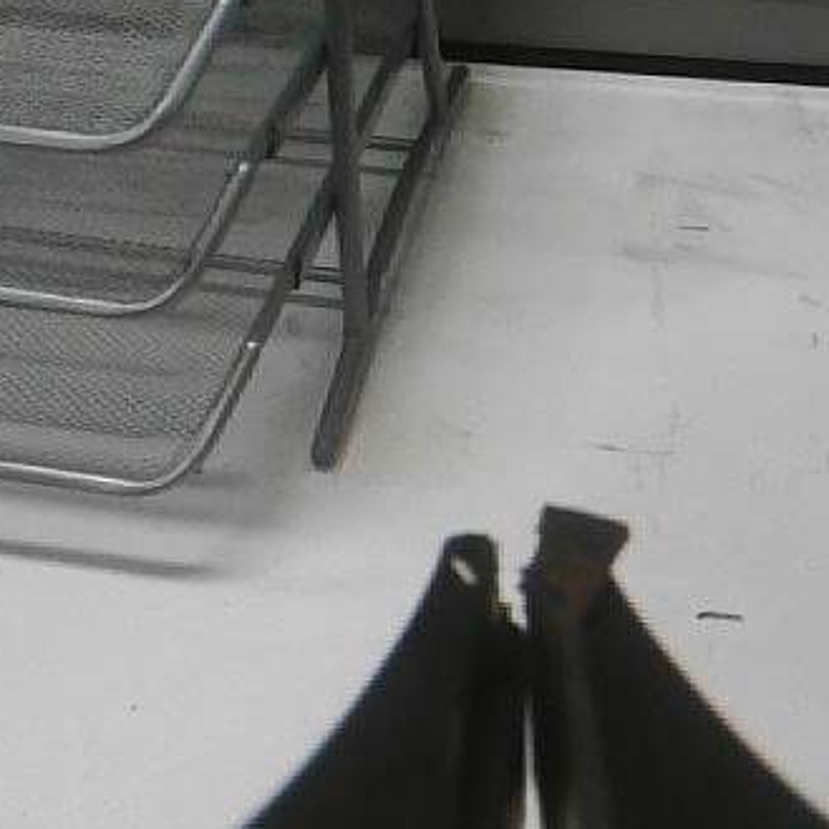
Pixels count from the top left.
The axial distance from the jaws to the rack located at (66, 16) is 31.6cm.
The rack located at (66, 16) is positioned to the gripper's left.
